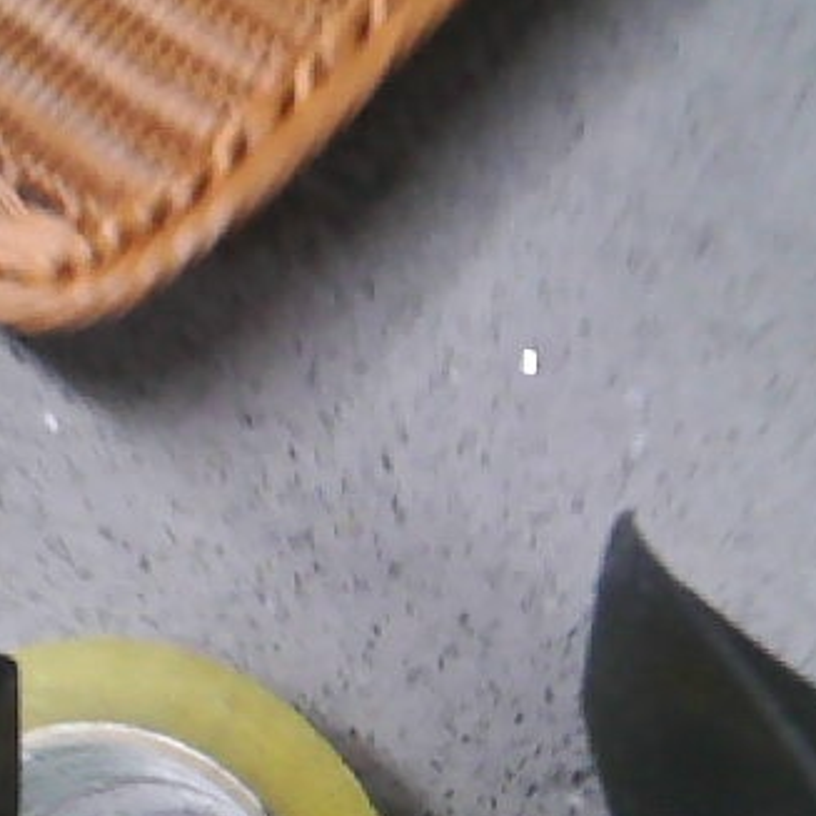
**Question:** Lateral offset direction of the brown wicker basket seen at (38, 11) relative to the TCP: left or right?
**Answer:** left

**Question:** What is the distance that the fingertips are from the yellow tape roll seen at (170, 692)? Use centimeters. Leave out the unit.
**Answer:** 10.0

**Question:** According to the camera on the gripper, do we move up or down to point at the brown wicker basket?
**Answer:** up

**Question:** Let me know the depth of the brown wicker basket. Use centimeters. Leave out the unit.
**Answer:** 32.7

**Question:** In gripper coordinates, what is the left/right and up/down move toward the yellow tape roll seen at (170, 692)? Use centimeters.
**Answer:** left: 2.0, then down: 6.1

